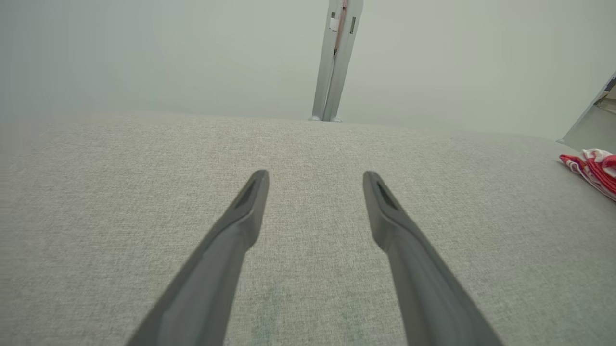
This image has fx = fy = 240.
**Question:** closer to camera: pixel (416, 186) or the grey post at pixel (336, 57)? Answer in a sentence.
**Answer:** Checking pixel (416, 186) against the grey post at pixel (336, 57), the one with less depth is pixel (416, 186).

**Question:** Need the camera-distance difference: pixel (389, 74) minus pixel (172, 250). In millimetres, please. Answer in a sentence.
**Answer:** Subtracting the depth of pixel (172, 250) from that of pixel (389, 74) gives 482 mm.

**Question:** Can you tell how far pixel (398, 32) is from the camera (millimetres)? Answer in a sentence.
**Answer:** The distance from the camera to pixel (398, 32) is 579 mm.

**Question:** How much is the distance from pixel (398, 32) to the grey post at pixel (336, 57) (millimetres)? Answer in a sentence.
**Answer:** The segment joining pixel (398, 32) and the grey post at pixel (336, 57) has a length of 163 mm.

**Question:** farther from camera: pixel (54, 67) than pixel (462, 262)? Yes or no?
**Answer:** Yes.

**Question:** If I'm looking through this camera, how far away is pixel (275, 144) (millimetres)? Answer in a sentence.
**Answer:** The range from the camera to pixel (275, 144) is 290 mm.

**Question:** distance from pixel (462, 262) to pixel (172, 250) (millimetres)? Answer in a sentence.
**Answer:** Pixel (172, 250) lies at a distance from pixel (462, 262) of about 222 mm.

